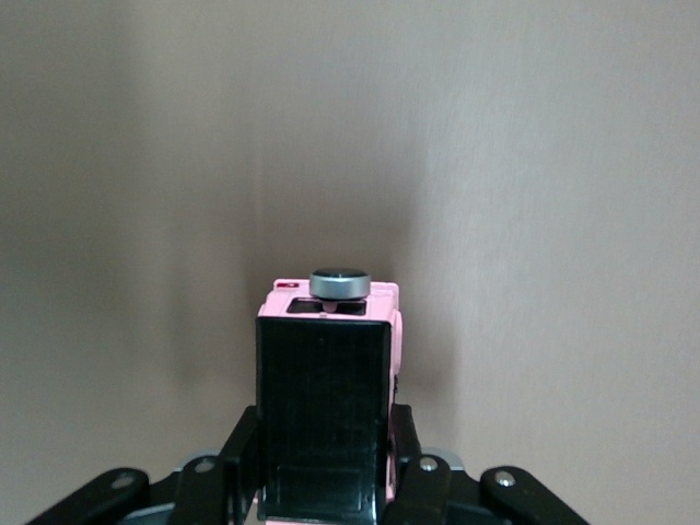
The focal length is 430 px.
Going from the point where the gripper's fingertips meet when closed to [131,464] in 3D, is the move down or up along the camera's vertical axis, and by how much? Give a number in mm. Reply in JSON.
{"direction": "down", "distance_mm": 26}

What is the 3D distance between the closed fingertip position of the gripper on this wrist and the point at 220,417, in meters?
0.050

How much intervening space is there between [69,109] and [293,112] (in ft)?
0.297

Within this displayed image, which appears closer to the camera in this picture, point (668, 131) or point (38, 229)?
point (668, 131)

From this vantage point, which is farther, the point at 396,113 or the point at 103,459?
the point at 103,459

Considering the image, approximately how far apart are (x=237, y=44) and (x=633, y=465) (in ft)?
0.756

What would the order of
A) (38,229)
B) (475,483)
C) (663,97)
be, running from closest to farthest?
(475,483) → (663,97) → (38,229)

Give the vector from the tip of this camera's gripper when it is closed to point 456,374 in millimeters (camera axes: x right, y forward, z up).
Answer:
(52, 8, 19)

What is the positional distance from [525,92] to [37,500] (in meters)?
0.272

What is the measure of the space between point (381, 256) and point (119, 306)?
0.112m

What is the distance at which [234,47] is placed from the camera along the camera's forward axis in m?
0.160

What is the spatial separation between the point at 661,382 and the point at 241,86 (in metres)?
0.202

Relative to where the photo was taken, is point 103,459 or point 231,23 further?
point 103,459

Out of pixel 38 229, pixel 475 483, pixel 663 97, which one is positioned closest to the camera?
pixel 475 483

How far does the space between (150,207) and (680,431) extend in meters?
0.233

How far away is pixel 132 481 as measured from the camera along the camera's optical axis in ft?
0.351

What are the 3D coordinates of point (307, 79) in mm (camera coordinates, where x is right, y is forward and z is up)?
(-17, 160, 71)

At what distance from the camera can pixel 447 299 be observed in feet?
0.552

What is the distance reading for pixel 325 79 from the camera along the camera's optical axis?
0.160m

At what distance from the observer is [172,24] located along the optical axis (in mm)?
161

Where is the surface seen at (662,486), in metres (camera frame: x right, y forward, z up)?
(0.127, 0.173, -0.090)

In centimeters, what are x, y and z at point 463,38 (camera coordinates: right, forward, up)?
(4.0, 15.5, 8.4)

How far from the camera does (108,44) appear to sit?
16.3cm

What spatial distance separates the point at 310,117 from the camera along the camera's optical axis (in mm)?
162

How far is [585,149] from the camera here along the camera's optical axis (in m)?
0.157

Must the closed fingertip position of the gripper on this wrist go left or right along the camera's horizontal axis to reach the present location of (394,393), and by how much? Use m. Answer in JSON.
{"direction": "right", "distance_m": 0.026}

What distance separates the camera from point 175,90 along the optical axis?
16.4cm
